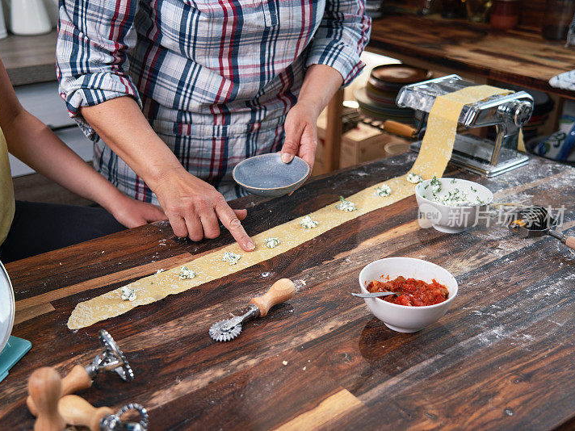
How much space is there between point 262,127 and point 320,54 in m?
0.30

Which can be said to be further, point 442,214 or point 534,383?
point 442,214

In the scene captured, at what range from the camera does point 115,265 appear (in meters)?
1.18

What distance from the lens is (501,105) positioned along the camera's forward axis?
1553 millimetres

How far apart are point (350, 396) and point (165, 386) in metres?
0.29

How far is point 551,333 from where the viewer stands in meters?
1.00

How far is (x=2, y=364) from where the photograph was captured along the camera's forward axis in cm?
89

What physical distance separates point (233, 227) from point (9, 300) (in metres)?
0.51

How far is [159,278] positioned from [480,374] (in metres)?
0.64

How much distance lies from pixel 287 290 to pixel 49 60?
5.96 ft

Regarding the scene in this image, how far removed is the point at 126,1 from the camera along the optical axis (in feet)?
4.32

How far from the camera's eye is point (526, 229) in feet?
4.34

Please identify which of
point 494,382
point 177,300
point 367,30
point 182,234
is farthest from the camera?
point 367,30

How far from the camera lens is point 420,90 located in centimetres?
166

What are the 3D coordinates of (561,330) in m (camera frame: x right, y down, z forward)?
(0.49, 0.21, 1.00)

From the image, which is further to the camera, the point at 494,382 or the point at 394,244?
the point at 394,244

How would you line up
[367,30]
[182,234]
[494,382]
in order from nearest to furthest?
1. [494,382]
2. [182,234]
3. [367,30]

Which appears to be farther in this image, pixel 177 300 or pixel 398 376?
pixel 177 300

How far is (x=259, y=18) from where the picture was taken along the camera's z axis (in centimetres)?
146

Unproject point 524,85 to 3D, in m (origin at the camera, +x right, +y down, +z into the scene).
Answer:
(0.92, -0.50, 2.16)

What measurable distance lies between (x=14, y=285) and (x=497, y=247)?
1048 mm

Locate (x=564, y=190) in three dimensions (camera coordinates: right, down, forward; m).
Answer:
(0.76, -0.07, 1.55)

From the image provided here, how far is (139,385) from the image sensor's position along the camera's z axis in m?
0.87
